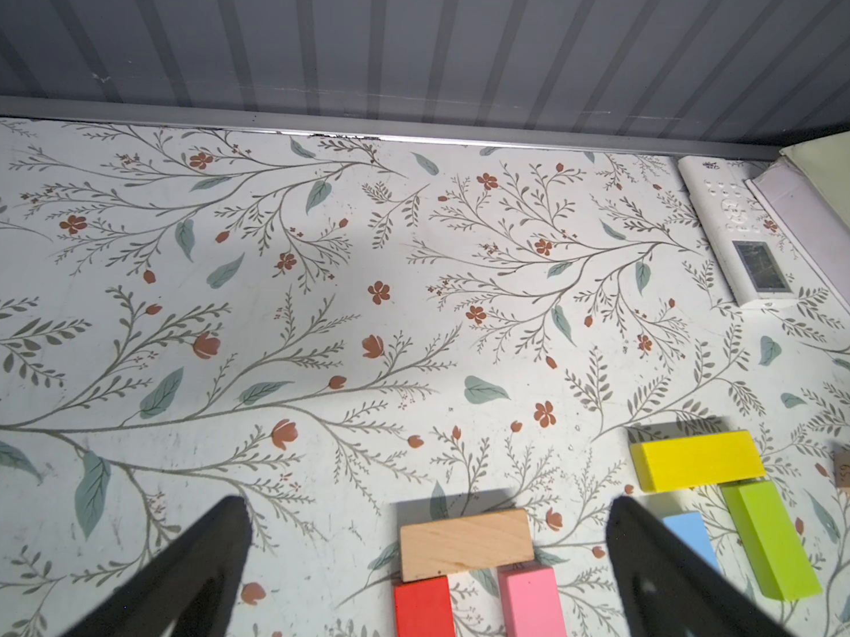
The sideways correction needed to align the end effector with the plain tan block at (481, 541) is 1.2 inches right.
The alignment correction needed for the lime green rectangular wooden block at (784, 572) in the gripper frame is 8.8 inches right and 6.5 inches down.
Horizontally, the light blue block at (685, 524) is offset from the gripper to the right.
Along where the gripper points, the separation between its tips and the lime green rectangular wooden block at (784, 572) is 3.1 inches.
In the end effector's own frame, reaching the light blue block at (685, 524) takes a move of 6.4 inches right, 5.5 inches down and 3.6 inches forward.
